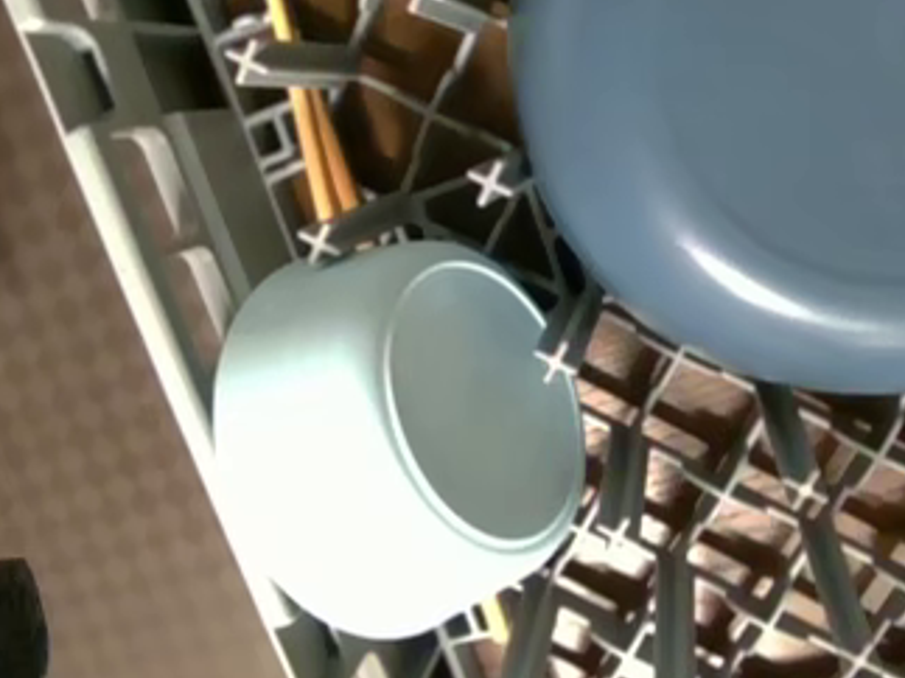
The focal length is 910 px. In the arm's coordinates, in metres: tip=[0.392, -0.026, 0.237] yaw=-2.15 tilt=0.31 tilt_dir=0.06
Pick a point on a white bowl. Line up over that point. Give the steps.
White bowl: pixel (399, 430)
Where the gripper would land: (621, 275)
Gap right in the picture ≈ -0.046 m
Gap up in the picture ≈ -0.021 m
Picture right, in the arm's axes = (cos(yaw), sin(yaw)) = (cos(-2.15), sin(-2.15)) = (-0.547, -0.837)
Picture up, in the arm's axes = (-sin(yaw), cos(yaw)) = (0.837, -0.547)
Move = gap right × picture right + gap up × picture up = -0.046 × (-0.547, -0.837) + (-0.021) × (0.837, -0.547) = (0.008, 0.050) m
Target = tip + move = (0.392, -0.026) + (0.008, 0.050) = (0.400, 0.024) m
Distance to move = √(0.008² + 0.050²) = 0.051 m
Lined up before the move (within 0.02 m)? 0.051 ≥ 0.02, so no
